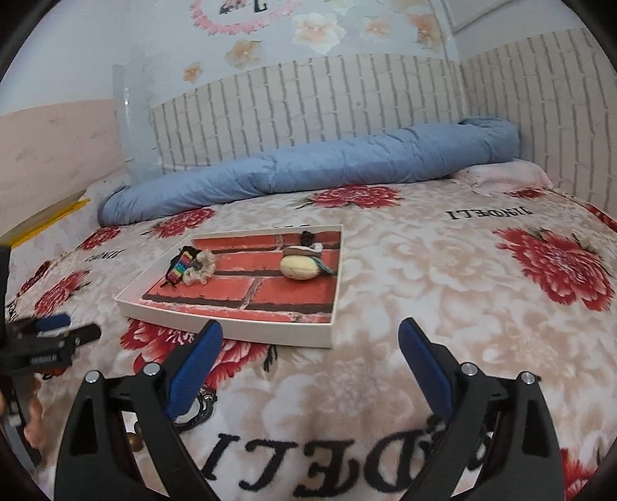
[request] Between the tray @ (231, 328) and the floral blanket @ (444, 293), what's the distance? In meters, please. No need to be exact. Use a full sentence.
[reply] The distance separating the tray @ (231, 328) and the floral blanket @ (444, 293) is roughly 0.24 m.
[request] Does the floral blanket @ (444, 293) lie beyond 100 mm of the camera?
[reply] yes
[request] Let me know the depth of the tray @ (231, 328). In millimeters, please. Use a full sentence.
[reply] The estimated depth of the tray @ (231, 328) from the camera is 230 mm.
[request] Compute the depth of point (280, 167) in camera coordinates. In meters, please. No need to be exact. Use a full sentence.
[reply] Point (280, 167) sits 0.80 m from the camera.
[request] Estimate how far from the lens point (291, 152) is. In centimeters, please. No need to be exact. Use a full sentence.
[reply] Point (291, 152) appears at a camera distance of 86 cm.
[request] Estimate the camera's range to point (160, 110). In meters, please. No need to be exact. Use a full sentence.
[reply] Point (160, 110) lies at roughly 1.03 m from the camera.
